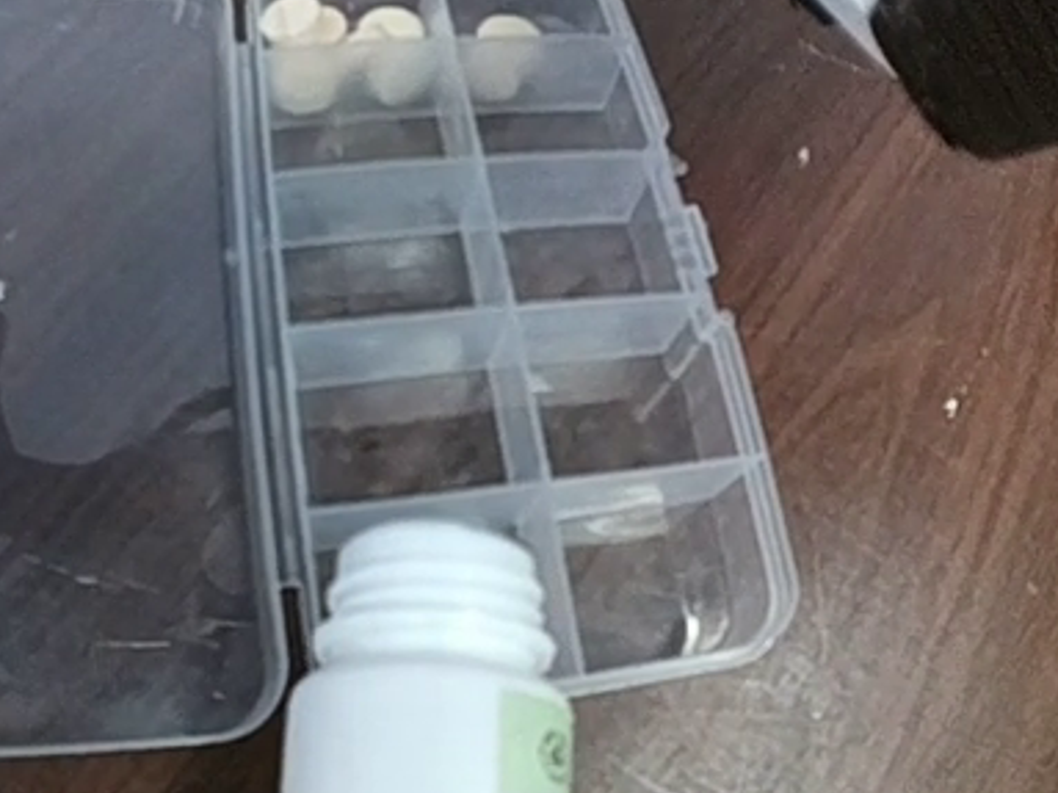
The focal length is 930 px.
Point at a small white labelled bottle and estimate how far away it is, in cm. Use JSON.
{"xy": [426, 741], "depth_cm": 7.9}
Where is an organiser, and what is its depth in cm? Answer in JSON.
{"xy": [205, 305], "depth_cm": 14.2}
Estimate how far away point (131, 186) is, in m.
0.15
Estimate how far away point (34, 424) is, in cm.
13.5
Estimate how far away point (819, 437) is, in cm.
14.3
